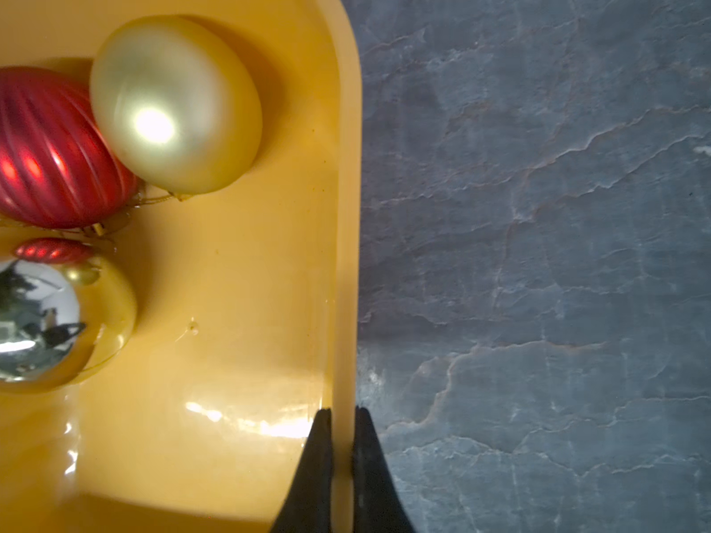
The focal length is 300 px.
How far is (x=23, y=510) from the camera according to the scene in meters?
0.14

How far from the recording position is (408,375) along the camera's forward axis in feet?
0.54

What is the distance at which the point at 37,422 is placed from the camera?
5.50 inches

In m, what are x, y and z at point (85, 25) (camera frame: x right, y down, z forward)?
(-0.104, -0.086, 0.106)

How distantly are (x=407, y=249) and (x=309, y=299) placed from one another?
56 millimetres

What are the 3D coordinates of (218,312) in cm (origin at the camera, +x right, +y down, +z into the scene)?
(-6.9, 2.2, 14.6)

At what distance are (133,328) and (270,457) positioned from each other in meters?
0.09

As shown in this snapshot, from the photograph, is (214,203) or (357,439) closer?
(357,439)

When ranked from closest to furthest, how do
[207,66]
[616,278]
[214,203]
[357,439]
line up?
[357,439], [207,66], [214,203], [616,278]

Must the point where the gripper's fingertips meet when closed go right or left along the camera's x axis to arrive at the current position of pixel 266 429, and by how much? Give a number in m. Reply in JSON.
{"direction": "left", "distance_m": 0.040}

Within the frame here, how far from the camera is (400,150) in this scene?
0.15 meters

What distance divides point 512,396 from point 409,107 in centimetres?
15.2

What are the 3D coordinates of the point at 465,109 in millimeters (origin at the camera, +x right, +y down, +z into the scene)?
(54, -74, 152)

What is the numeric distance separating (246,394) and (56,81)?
0.482 feet

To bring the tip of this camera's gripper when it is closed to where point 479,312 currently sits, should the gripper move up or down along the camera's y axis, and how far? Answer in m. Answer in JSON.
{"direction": "up", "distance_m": 0.026}

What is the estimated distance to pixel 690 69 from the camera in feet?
0.51

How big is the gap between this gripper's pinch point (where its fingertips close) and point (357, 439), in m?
0.02

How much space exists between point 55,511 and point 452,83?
0.28 meters

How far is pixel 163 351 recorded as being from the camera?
5.81 inches

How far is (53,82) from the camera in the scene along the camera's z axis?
4.16 inches

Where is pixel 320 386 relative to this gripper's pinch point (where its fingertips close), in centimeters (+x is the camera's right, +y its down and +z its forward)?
(-1.2, 0.7, 5.3)

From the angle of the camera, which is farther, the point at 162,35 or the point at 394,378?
the point at 394,378

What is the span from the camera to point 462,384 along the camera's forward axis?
0.17 metres

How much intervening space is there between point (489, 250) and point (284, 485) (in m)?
0.15

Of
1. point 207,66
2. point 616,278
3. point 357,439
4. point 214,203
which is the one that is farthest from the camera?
point 616,278

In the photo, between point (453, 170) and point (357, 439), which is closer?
point (357, 439)

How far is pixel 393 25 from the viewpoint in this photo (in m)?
0.15
